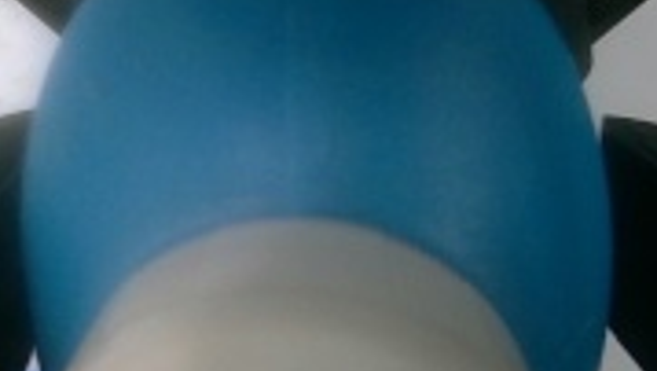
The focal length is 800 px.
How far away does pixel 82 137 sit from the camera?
8.3 cm

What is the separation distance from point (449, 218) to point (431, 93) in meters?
0.013

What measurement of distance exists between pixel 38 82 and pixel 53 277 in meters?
0.261

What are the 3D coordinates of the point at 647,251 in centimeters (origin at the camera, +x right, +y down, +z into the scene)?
(3.4, 0.7, 9.1)

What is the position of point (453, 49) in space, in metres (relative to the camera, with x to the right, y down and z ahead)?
(0.013, -0.014, 0.086)

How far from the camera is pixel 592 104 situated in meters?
0.304

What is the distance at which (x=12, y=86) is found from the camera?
0.312 meters

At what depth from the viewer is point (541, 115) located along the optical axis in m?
0.085

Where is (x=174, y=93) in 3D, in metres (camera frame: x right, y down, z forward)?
(-0.016, -0.009, 0.079)

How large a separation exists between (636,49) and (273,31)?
0.255m

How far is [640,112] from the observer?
304mm

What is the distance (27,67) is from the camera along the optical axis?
1.013 ft

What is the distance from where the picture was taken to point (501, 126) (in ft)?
0.277

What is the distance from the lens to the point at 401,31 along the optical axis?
85mm

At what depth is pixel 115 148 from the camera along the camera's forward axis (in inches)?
3.17
